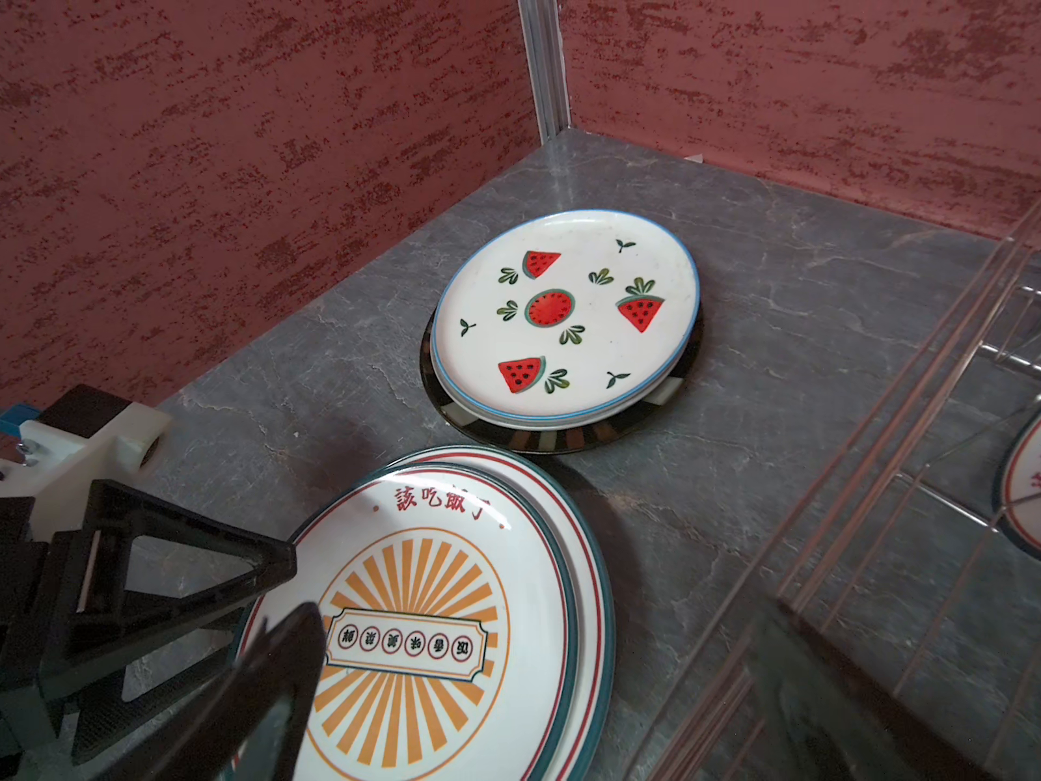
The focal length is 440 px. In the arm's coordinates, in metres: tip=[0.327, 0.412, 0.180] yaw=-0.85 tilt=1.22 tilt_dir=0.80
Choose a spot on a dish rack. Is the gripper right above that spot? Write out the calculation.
Dish rack: at (1022, 655)
Where the gripper would land: (597, 725)
Gap right in the image ≈ 0.191 m
Gap up in the image ≈ 0.025 m
Image right, in the arm's axes = (cos(yaw), sin(yaw)) = (cos(-0.85), sin(-0.85)) = (0.660, -0.751)
Image up, in the arm's axes = (-sin(yaw), cos(yaw)) = (0.751, 0.660)
Move = gap right × image right + gap up × image up = 0.191 × (0.660, -0.751) + 0.025 × (0.751, 0.660) = (0.145, -0.127) m
New position = tip + move = (0.327, 0.412) + (0.145, -0.127) = (0.472, 0.285) m
Length of the move = √(0.145² + (-0.127)²) = 0.193 m
Lined up (within 0.02 m)? 0.193 ≥ 0.02, so no
